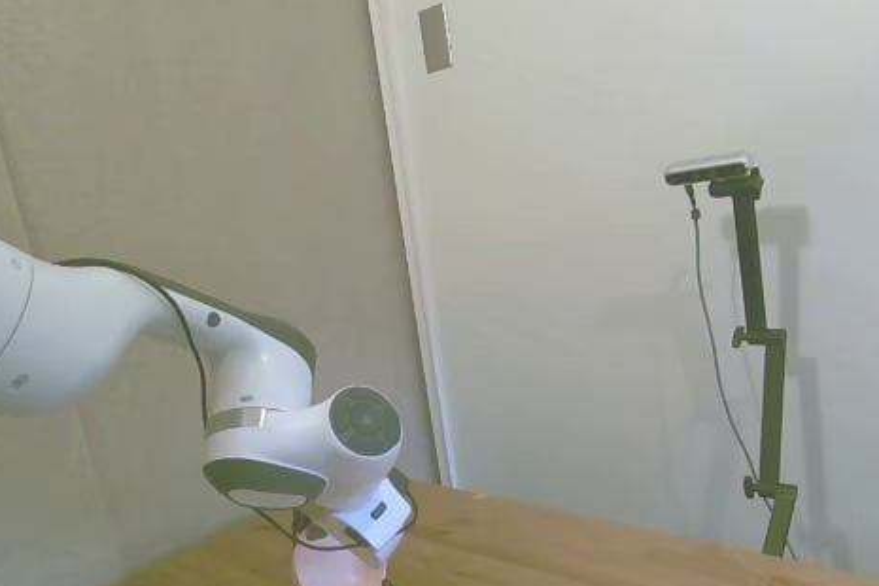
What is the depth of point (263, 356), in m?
0.692
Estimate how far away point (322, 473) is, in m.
0.674
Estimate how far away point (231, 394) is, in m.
0.676
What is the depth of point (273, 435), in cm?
65.4
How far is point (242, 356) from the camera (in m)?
0.690
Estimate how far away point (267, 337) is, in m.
0.700
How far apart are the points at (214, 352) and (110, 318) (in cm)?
15.9
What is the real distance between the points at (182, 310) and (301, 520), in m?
0.362
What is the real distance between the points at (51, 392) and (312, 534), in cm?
45.9
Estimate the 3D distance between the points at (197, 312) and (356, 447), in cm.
17.9
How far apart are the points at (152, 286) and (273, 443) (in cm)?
16.4
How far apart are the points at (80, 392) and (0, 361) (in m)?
0.062
